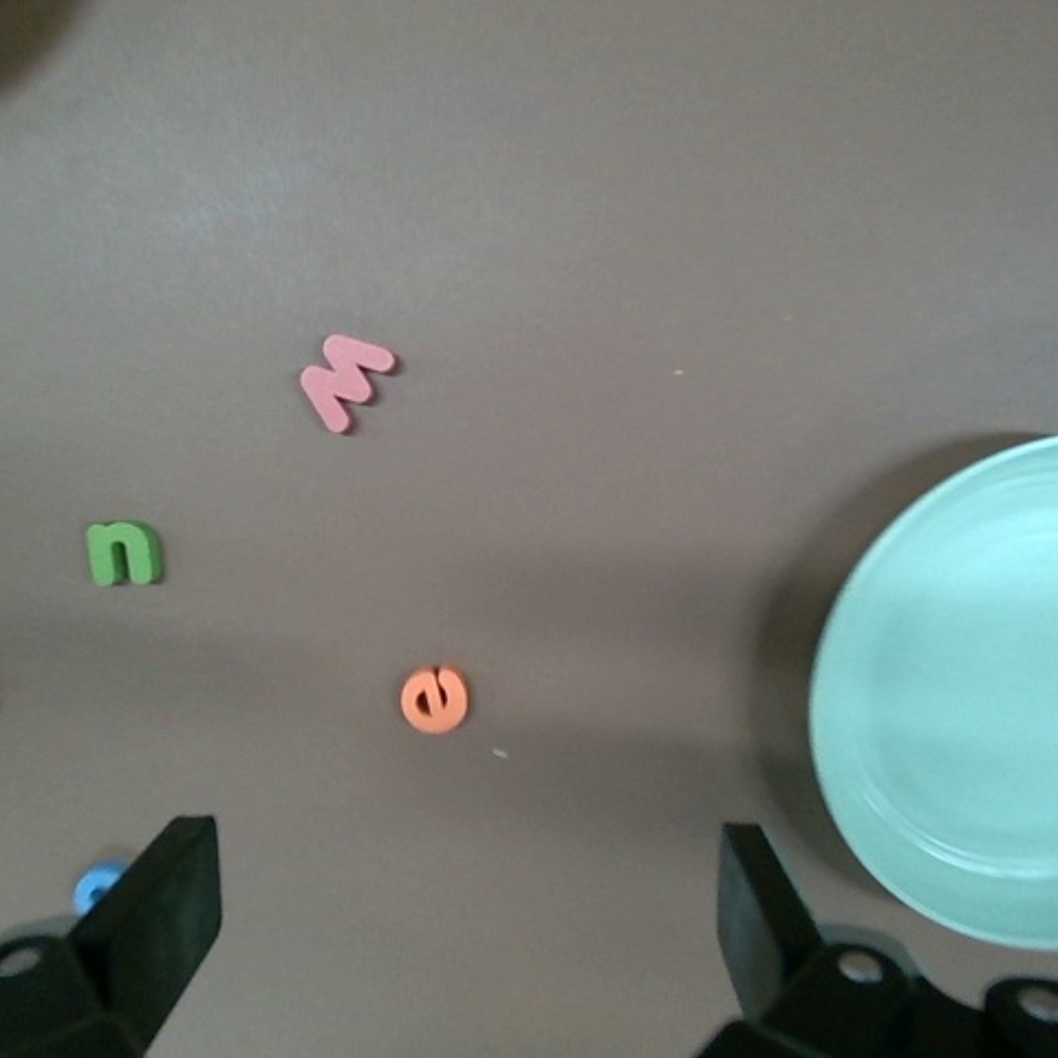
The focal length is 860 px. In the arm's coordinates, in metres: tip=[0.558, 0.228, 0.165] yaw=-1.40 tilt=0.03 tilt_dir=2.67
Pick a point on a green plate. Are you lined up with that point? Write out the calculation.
Green plate: pixel (1056, 684)
Spot straight below the gripper: (507, 625)
Error right in the image ~ 0.213 m
Error up in the image ~ -0.026 m
Image right, in the arm's axes = (cos(yaw), sin(yaw)) = (cos(-1.40), sin(-1.40)) = (0.170, -0.985)
Image up, in the arm's axes = (-sin(yaw), cos(yaw)) = (0.985, 0.170)
Move = error right * image right + error up * image up = 0.213 * (0.170, -0.985) + (-0.026) * (0.985, 0.170) = (0.011, -0.214) m
Goal = tip + move = (0.558, 0.228) + (0.011, -0.214) = (0.569, 0.014) m
Length of the move = sqrt(0.011**2 + (-0.214)**2) = 0.214 m
Lined up (within 0.02 m)? 0.214 >= 0.02, so no
